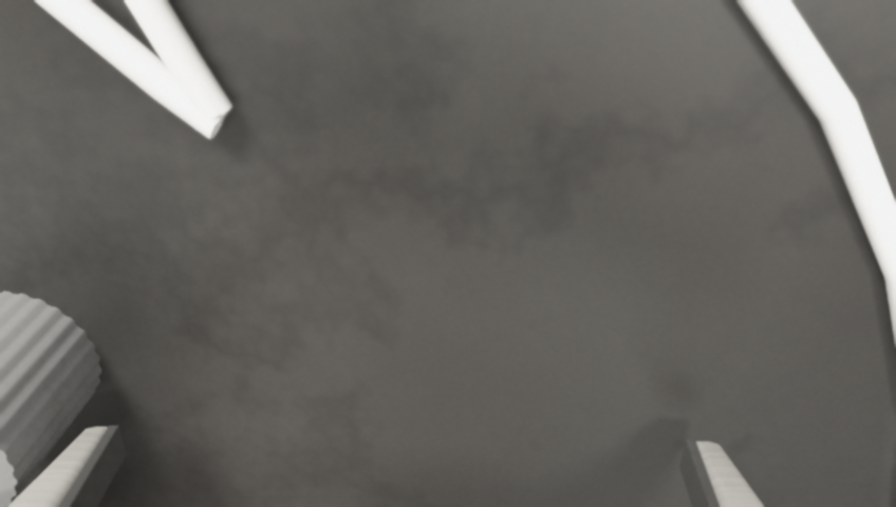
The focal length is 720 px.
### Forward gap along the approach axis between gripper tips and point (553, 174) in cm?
0.8 centimetres

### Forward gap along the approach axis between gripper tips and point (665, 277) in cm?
0.7 centimetres

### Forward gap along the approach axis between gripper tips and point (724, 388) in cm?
0.7 centimetres

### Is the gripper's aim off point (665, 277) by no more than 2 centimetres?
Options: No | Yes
No

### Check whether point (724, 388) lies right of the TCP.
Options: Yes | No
Yes

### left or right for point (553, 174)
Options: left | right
right

